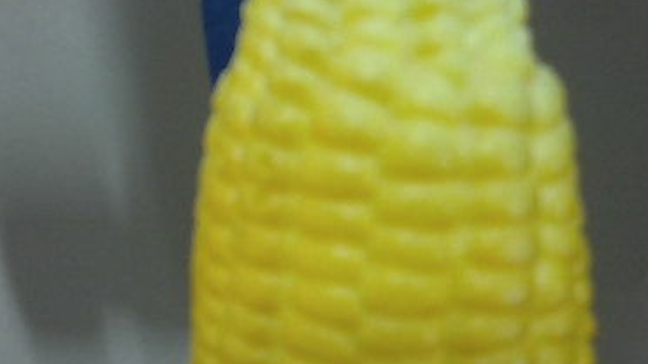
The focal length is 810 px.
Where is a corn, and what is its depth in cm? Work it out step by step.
Location: (392, 336)
Edges: (213, 110), (564, 110)
Apparent size = 564 − 213 = 351 px
Actual size ≈ 4.4 cm
Depth = focal length × actual size / apparent size = 810 × 4.4 / 351 = 10.2 cm
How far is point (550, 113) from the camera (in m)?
0.10
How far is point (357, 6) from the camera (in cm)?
9.6
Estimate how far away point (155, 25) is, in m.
0.15
